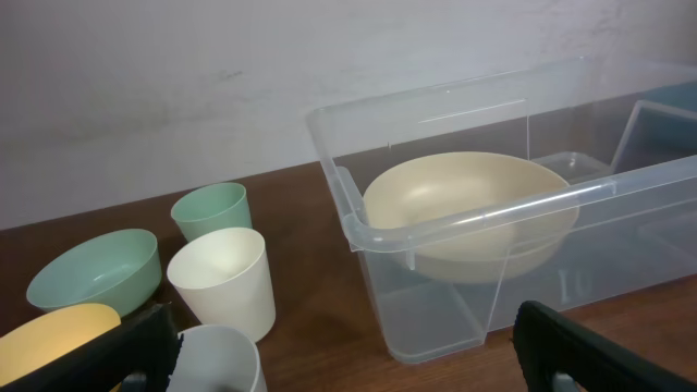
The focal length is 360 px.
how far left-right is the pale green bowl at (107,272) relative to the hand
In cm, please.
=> 28.8 left
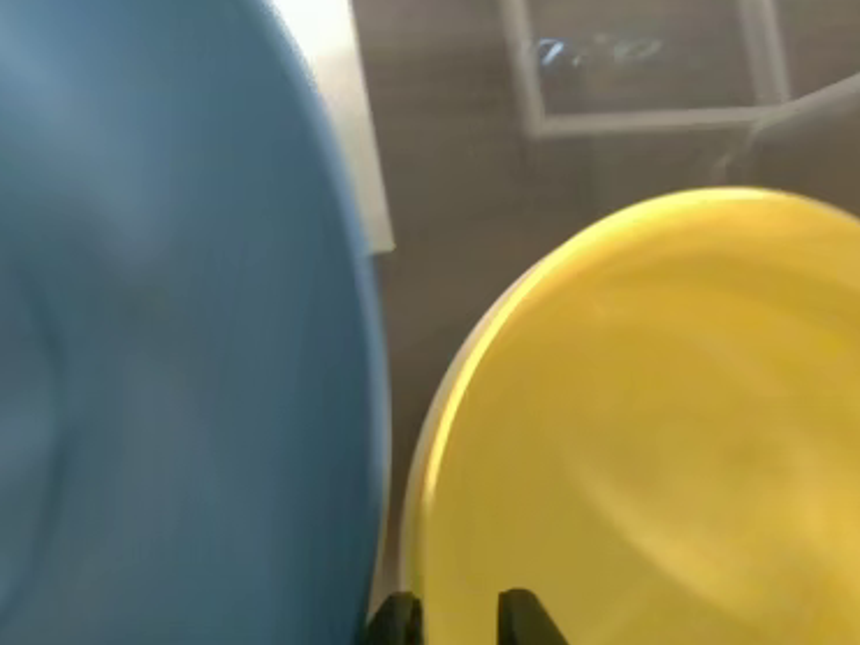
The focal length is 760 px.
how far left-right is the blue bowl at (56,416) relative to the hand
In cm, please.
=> 6.9 left
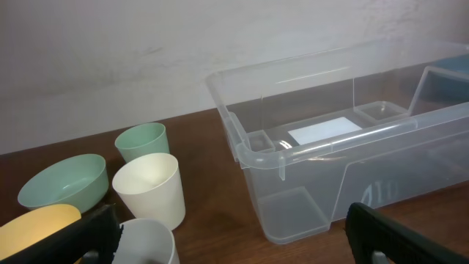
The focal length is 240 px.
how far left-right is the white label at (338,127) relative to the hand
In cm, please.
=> 19.8 right
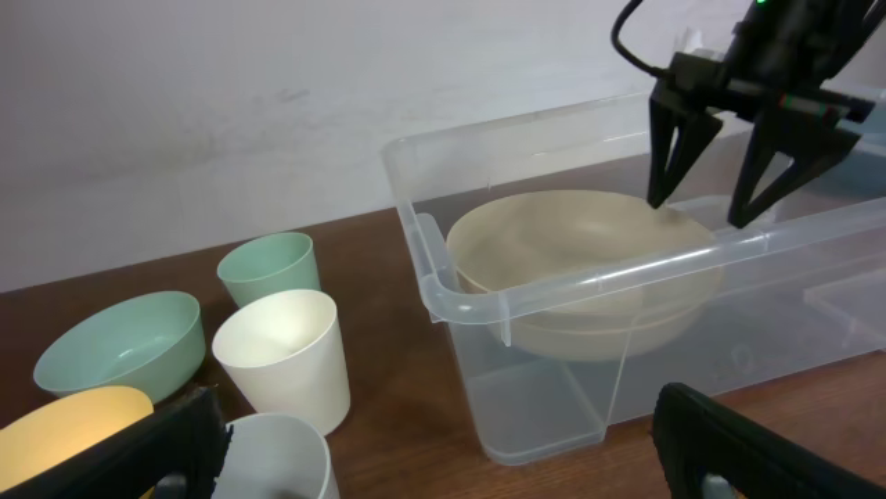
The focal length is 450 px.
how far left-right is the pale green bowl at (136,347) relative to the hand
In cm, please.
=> 28.7 left
